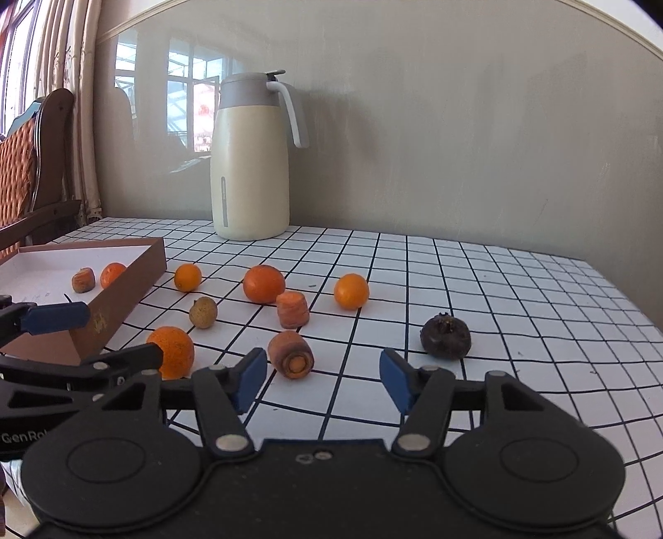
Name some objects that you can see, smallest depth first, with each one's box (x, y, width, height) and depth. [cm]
- orange fruit: [146, 326, 49, 54], 19.5 cm
- carrot piece: [268, 330, 46, 49], 20.3 cm
- carrot piece: [276, 291, 34, 38], 26.8 cm
- orange fruit: [334, 273, 36, 37], 29.1 cm
- orange fruit: [243, 265, 43, 39], 29.8 cm
- orange fruit: [99, 262, 27, 27], 29.8 cm
- orange fruit: [174, 263, 28, 30], 32.1 cm
- cream thermos jug: [211, 70, 98, 170], 43.9 cm

